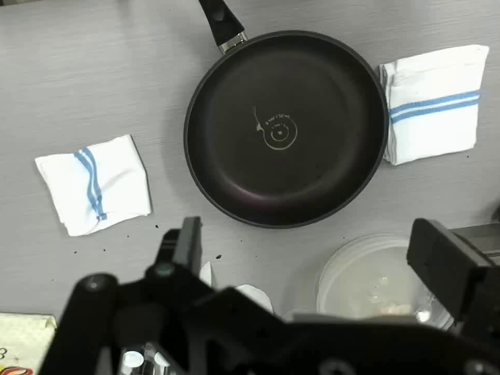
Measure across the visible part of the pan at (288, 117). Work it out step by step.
Actual size ≈ 29.6 cm
Edges: (188, 107), (387, 131)
Size in the image = sqrt((387 - 188)^2 + (131 - 107)^2) = 200 px
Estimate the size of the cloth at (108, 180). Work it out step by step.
Actual size ≈ 17.3 cm
Edges: (52, 199), (144, 169)
Size in the image = sqrt((144 - 52)^2 + (199 - 169)^2) = 97 px
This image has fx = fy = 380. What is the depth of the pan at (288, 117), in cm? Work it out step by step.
Depth = focal length * actual size / size in the image = 380 * 29.6 / 200 = 56.2 cm
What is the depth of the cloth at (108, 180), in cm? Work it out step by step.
Depth = focal length * actual size / size in the image = 380 * 17.3 / 97 = 67.8 cm
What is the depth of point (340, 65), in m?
0.567
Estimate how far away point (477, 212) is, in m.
0.707
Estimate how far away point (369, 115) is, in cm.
57.4
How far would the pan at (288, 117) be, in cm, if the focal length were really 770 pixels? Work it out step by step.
Depth = focal length * actual size / size in the image = 770 * 29.6 / 200 = 114.0 cm
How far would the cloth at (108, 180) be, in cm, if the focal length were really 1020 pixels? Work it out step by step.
Depth = focal length * actual size / size in the image = 1020 * 17.3 / 97 = 181.9 cm
